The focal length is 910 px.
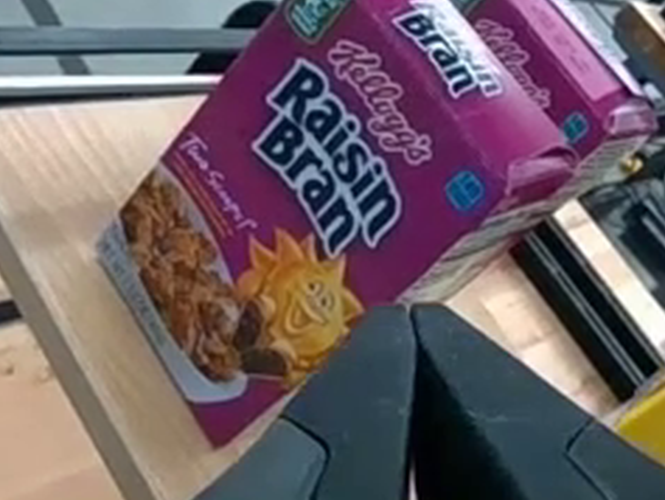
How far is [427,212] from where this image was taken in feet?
0.68

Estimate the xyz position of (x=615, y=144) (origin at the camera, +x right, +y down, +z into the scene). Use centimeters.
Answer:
(8.7, -3.2, 27.7)

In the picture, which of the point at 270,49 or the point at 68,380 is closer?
the point at 270,49

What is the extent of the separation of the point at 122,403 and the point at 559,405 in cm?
19.5

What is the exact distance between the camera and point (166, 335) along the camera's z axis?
0.874 ft

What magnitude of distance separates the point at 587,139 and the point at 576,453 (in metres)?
0.21

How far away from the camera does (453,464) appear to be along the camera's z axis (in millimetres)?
82

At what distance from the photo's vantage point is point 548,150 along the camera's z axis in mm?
209

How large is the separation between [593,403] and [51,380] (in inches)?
17.33

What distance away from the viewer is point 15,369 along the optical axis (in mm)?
418

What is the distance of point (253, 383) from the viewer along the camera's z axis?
0.818 feet

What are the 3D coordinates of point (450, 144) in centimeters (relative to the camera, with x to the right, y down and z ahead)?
(2.6, -2.3, 20.0)

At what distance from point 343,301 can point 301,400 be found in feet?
0.49

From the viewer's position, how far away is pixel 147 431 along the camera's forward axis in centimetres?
25.5

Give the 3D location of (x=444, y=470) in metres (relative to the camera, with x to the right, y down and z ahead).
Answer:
(0.010, 0.020, 0.085)

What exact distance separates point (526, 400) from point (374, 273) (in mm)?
140

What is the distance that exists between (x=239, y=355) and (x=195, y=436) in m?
0.03

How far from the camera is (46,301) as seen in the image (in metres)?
0.26

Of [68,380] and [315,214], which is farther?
[68,380]

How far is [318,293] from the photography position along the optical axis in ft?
0.76
